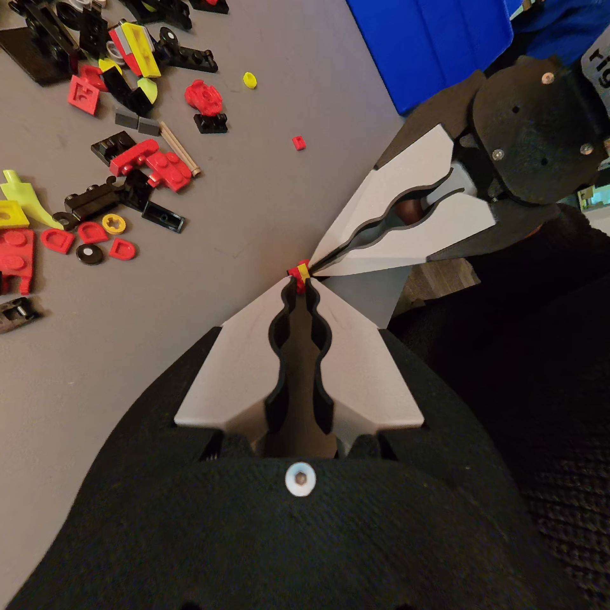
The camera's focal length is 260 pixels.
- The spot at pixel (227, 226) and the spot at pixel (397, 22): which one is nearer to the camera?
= spot at pixel (227, 226)
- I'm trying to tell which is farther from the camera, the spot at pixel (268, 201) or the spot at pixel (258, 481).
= spot at pixel (268, 201)
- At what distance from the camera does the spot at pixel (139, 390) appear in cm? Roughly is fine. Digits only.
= 10
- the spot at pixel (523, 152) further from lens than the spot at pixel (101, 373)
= yep
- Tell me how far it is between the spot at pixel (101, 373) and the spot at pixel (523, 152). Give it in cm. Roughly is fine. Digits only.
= 22
